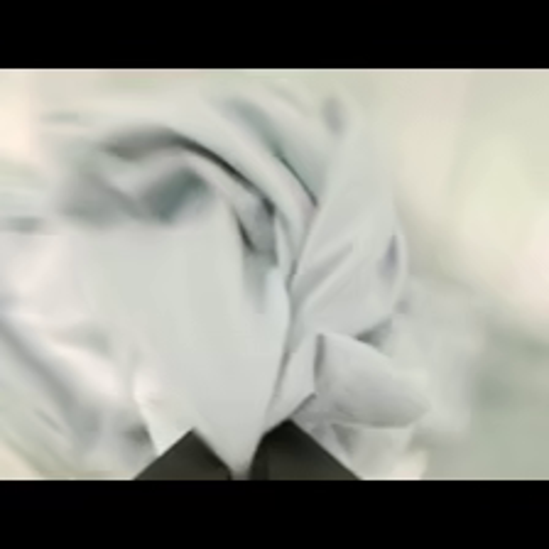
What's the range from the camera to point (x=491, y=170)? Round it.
0.25 metres

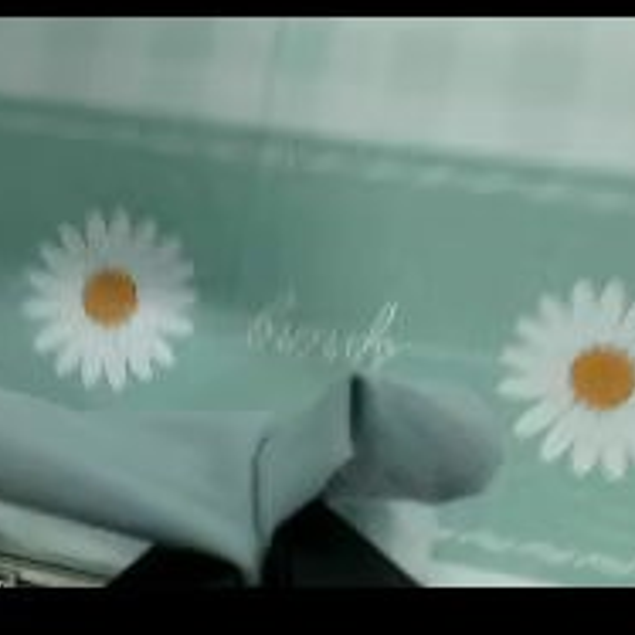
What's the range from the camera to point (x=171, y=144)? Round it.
0.52 metres

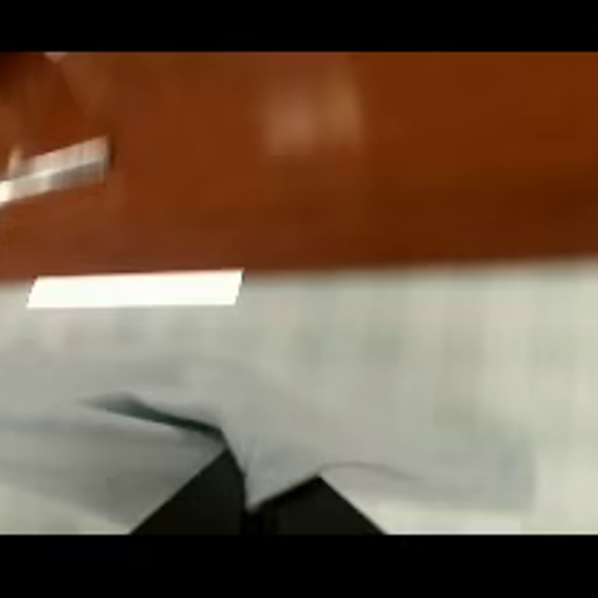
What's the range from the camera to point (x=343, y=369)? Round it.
0.68 metres

